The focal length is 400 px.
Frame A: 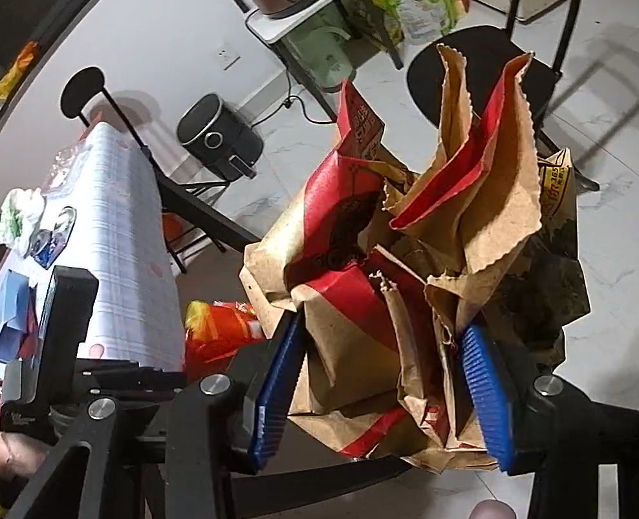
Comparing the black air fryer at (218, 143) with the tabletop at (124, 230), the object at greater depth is the black air fryer.
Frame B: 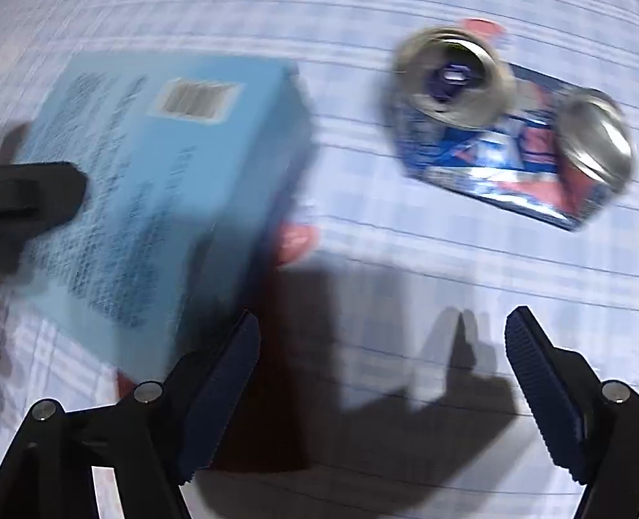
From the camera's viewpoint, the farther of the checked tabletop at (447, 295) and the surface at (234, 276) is the checked tabletop at (447, 295).
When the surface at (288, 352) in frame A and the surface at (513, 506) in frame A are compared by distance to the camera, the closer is the surface at (288, 352) in frame A.
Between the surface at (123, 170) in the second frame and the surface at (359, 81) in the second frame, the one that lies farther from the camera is the surface at (359, 81) in the second frame.
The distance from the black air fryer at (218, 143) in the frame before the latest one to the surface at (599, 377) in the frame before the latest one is 1405 millimeters.
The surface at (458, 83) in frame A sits 90 millimeters from the camera.
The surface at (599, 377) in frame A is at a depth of 688 millimeters.
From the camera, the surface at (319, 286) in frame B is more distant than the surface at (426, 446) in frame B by 24 millimeters.
